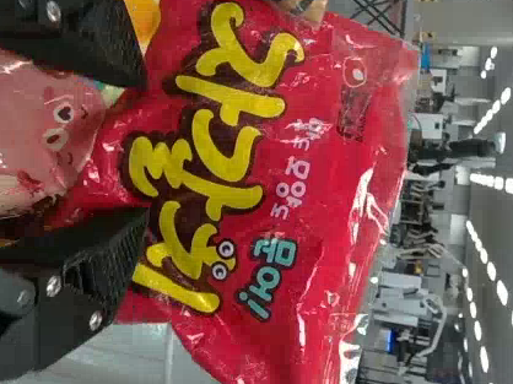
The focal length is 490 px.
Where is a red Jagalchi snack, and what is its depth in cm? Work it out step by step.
Pixel: (262, 149)
Edge pixels: (94, 146), (376, 247)
Size in pixels = √((376 − 94)² + (247 − 146)²) = 300 px
Real size ≈ 11.7 cm
Depth = focal length × real size / size in pixels = 490 × 11.7 / 300 = 19.1 cm
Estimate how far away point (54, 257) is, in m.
0.131
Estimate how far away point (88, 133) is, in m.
0.182
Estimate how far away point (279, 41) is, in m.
0.192
